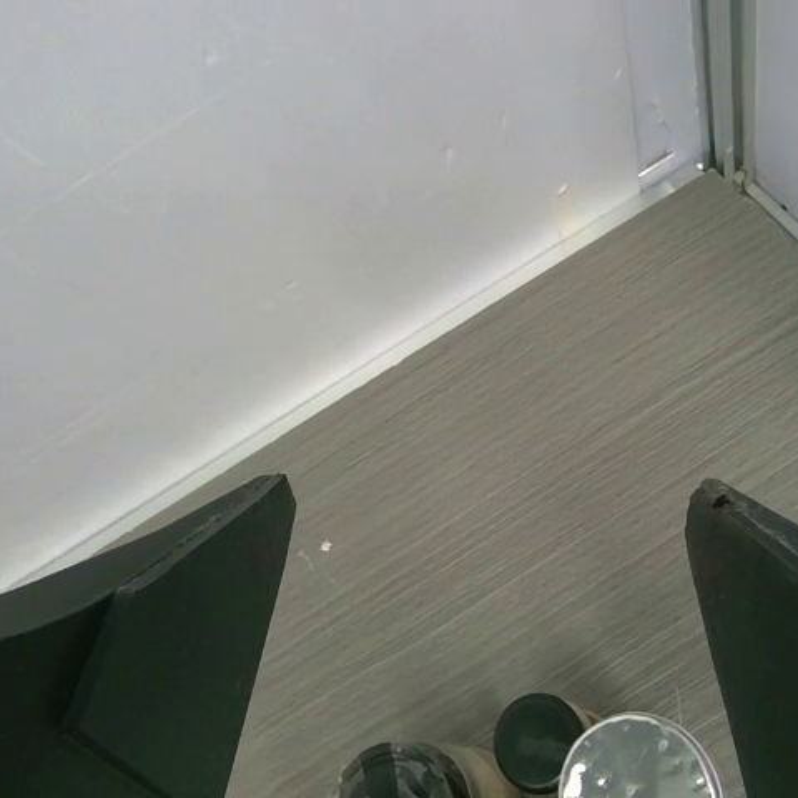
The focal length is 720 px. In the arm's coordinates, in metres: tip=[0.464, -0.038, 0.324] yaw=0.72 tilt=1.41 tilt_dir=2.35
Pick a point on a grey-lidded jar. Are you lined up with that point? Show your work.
Grey-lidded jar: pixel (434, 765)
Spot straight below the gripper: (660, 702)
Error right in the picture ≈ -0.091 m
Error up in the picture ≈ -0.036 m
Picture right, in the arm's axes = (cos(yaw), sin(yaw)) = (cos(0.72), sin(0.72)) = (0.752, 0.659)
Picture up, in the arm's axes = (-sin(yaw), cos(yaw)) = (-0.659, 0.752)
Move = error right × picture right + error up × picture up = -0.091 × (0.752, 0.659) + (-0.036) × (-0.659, 0.752) = (-0.045, -0.087) m
Goal = tip + move = (0.464, -0.038) + (-0.045, -0.087) = (0.419, -0.125) m
Length of the move = √((-0.045)² + (-0.087)²) = 0.098 m
Lined up (within 0.02 m)? 0.098 ≥ 0.02, so no
